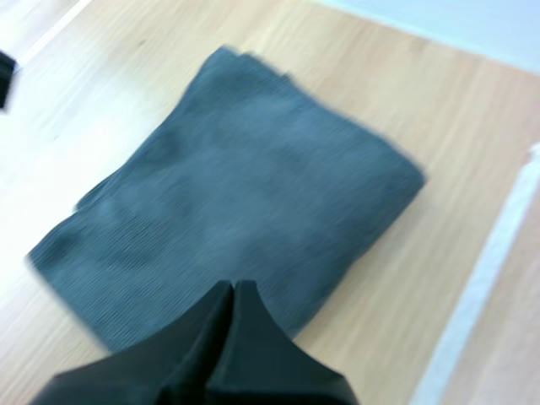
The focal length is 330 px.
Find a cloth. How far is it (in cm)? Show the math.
Location: (256, 185)
Edges: (111, 349), (330, 111)
Size in pixels = sqrt((330 - 111)**2 + (349 - 111)**2) = 323 px
True size ~ 20.4 cm
Depth = focal length * true size / size in pixels = 330 * 20.4 / 323 = 20.8 cm
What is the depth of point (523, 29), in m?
0.255
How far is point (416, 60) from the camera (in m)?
0.262
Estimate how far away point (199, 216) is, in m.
0.220
